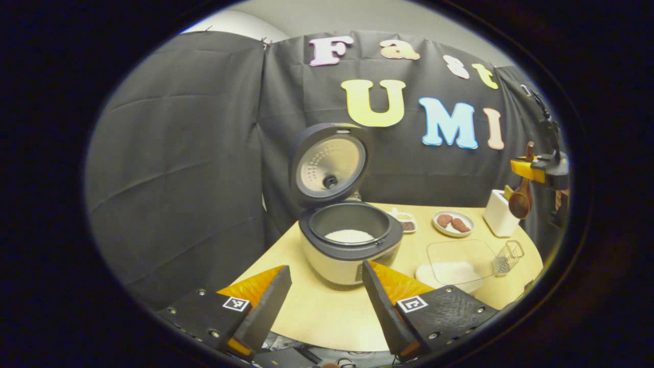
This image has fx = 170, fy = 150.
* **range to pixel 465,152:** 27.2 in
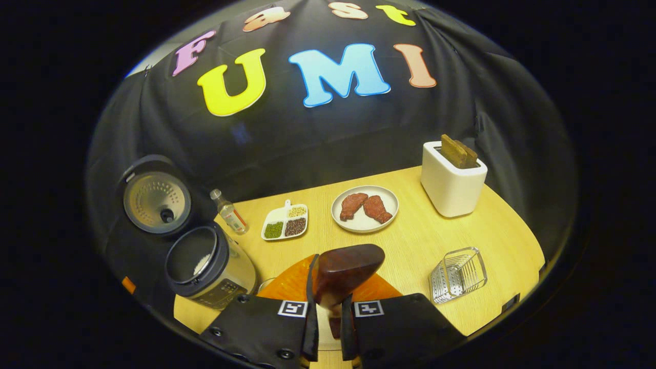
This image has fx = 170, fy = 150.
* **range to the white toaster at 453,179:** 11.4 in
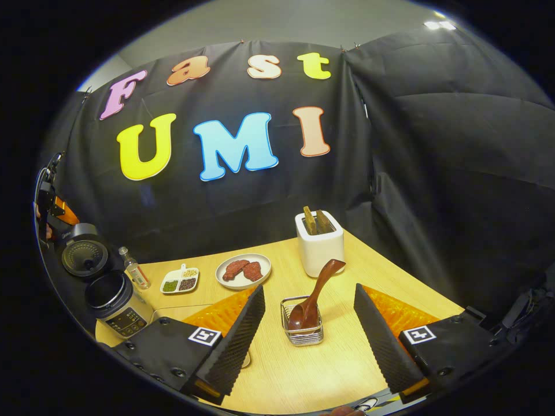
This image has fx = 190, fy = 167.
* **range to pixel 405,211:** 29.4 in
